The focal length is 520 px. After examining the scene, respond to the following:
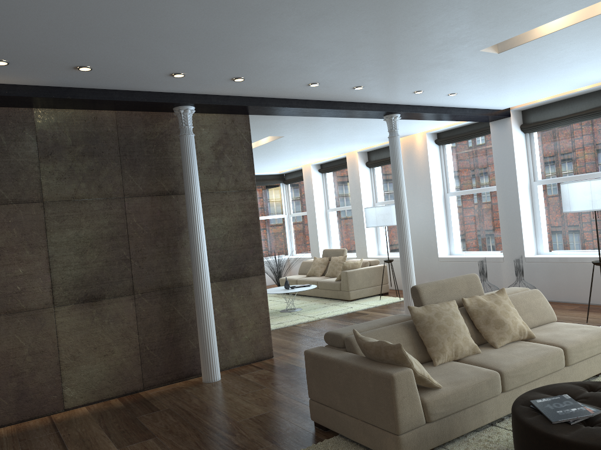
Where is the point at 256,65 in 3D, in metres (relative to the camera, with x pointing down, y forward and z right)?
(-1.42, 4.65, -0.40)

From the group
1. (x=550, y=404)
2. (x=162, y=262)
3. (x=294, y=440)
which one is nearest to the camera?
(x=550, y=404)

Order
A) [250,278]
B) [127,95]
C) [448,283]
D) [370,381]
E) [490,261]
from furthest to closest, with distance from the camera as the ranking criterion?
1. [490,261]
2. [250,278]
3. [127,95]
4. [448,283]
5. [370,381]

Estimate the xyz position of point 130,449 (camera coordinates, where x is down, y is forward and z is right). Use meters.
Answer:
(1.68, 3.90, -1.28)

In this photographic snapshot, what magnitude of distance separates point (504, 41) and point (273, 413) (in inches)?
158

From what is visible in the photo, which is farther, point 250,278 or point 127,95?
point 250,278

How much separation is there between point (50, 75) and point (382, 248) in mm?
8298

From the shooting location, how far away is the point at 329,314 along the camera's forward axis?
336 inches

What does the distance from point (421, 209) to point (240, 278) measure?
16.5 ft

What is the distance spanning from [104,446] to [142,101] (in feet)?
10.2

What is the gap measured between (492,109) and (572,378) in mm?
4872

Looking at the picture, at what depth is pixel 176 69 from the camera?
4516 millimetres

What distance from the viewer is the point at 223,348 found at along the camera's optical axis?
19.1 feet

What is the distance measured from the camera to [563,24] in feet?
14.7

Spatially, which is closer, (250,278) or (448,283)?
(448,283)

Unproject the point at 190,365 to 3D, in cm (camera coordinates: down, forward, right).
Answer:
(152, 562, -119)

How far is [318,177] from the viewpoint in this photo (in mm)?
13054

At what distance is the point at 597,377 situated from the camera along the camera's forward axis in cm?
435

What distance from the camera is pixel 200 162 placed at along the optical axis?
19.1 ft

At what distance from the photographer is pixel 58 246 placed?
499 centimetres

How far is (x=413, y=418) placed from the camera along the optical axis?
3.21m

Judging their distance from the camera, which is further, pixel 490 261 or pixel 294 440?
pixel 490 261

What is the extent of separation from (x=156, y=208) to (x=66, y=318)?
1389mm
